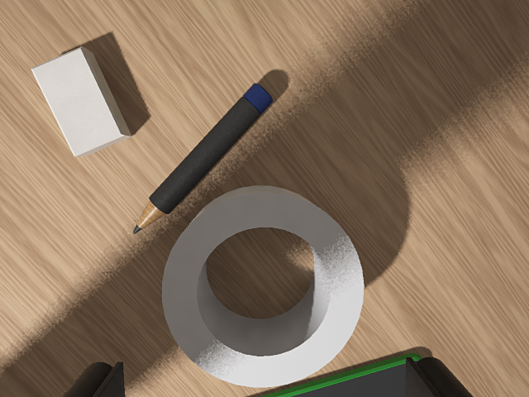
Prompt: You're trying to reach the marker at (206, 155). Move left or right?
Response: Left.

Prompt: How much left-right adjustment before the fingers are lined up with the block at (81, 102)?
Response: 10.9 centimeters left.

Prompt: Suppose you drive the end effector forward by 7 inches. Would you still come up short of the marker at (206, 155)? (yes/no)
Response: No.

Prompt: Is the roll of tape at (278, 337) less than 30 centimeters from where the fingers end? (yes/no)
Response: Yes.

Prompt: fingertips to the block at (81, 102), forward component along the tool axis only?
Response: Roughly 10.9 centimeters.

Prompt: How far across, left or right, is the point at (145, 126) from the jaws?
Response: 7.8 centimeters left.

